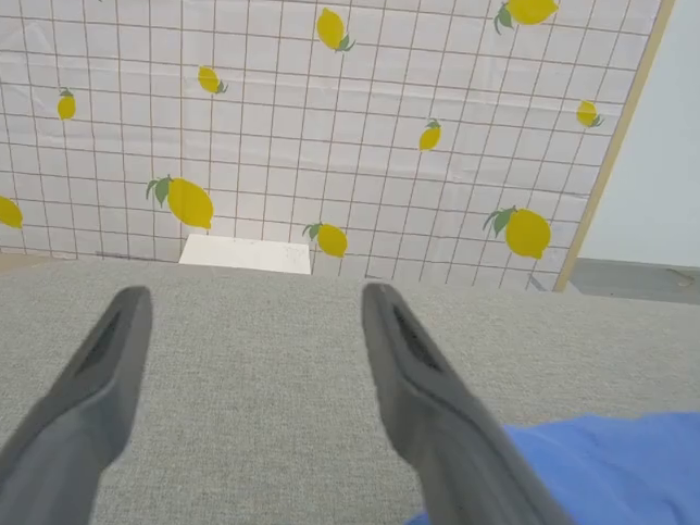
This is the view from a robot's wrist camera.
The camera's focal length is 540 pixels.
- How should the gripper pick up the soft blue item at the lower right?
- Pinch a raised fold and lift gently
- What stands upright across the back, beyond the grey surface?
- A white grid-patterned panel with lemons
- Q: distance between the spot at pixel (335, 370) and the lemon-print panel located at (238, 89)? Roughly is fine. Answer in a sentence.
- As the crow flies, the spot at pixel (335, 370) to the lemon-print panel located at (238, 89) is 62cm.
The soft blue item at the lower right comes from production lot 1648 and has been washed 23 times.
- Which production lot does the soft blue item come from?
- Lot 1648
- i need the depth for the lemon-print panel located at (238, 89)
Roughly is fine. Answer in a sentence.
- Measured from the camera, the lemon-print panel located at (238, 89) is 82cm away.
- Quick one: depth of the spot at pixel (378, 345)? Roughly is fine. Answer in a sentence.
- The spot at pixel (378, 345) lies at roughly 10cm from the camera.
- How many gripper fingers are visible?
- Two
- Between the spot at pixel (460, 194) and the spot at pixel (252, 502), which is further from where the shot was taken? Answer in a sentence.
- Of the pair the spot at pixel (252, 502) and the spot at pixel (460, 194), the one farther out is the spot at pixel (460, 194).
